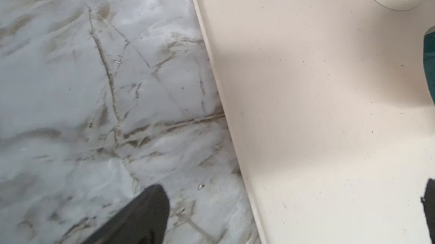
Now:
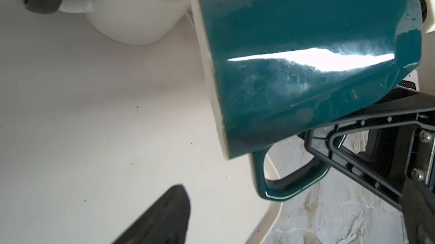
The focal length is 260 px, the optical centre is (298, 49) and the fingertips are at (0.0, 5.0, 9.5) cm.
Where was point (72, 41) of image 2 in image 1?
[355, 5]
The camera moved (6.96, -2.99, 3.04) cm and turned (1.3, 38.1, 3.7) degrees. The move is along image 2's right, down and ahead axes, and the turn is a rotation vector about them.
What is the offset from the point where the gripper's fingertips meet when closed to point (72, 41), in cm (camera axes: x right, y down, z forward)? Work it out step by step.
Same point in image 1: (355, 5)
Lens distortion: small
Without the rotation = (355, 5) rotated by (-1.3, -38.1, -3.7) degrees = (170, 10)
Shift in x = 170 - 72 = 98 px
Pixels from centre = 170 - 298 = -128 px
Depth = (focal length * move right - pixels from centre * move ahead) / shift = (260 * 6.96 - (-128) * 3.04) / 98 = (1809.6 - (-389.12)) / 98 = 2198.72 / 98 = 22.4 cm
Right of the camera = (x - centre x) * depth / focal length = (72 - 298) * 22.4 / 260 = -19.5 cm
Down from the camera = (y - centre y) * depth / focal length = (41 - 49) * 22.4 / 260 = -0.7 cm
From the fingertips = (right, down, depth) - fingertips = (-19.5, -0.7, 22.4) - (0.0, 5.0, 9.5) = (-19.5, -5.7, 12.9) cm
Between the fingers? no
